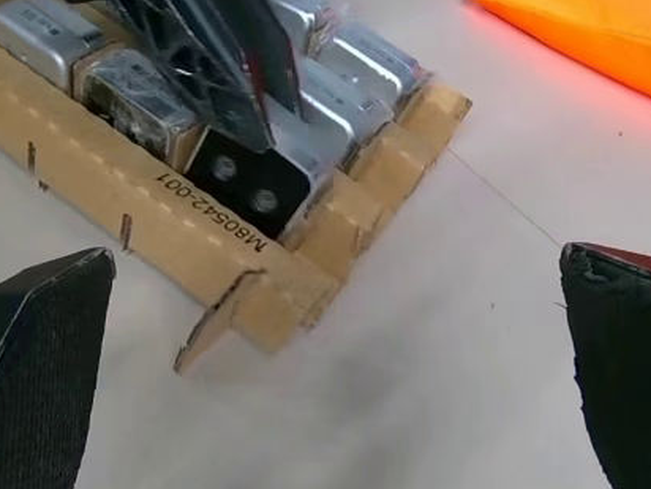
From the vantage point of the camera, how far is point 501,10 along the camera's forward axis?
419mm

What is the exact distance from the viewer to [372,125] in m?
0.251

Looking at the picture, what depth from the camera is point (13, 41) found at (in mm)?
219

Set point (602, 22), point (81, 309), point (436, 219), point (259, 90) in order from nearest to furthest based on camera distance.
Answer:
point (81, 309) → point (259, 90) → point (436, 219) → point (602, 22)

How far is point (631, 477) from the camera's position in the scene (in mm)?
82

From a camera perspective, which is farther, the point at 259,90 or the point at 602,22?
the point at 602,22

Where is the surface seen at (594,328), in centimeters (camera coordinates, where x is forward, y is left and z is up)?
(9.1, -3.7, -1.2)

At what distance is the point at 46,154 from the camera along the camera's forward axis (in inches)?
8.73

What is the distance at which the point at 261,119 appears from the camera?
188 mm

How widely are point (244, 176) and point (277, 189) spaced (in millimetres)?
13

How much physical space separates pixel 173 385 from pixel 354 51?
158 mm

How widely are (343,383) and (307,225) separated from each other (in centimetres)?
6.0

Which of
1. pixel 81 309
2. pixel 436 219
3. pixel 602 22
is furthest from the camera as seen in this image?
pixel 602 22

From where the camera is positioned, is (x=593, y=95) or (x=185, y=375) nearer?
(x=185, y=375)

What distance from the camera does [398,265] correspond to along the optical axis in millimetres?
282

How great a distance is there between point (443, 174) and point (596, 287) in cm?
24.7

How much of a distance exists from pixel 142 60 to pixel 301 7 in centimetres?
7.8

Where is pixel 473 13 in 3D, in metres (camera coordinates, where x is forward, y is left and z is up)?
(0.448, -0.104, 0.164)

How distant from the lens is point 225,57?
0.577 ft

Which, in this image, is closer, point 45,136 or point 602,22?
point 45,136

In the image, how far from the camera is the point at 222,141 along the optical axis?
0.690 feet

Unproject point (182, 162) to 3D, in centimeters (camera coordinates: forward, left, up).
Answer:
(22.0, 5.1, 3.0)

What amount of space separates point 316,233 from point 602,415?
14.8cm
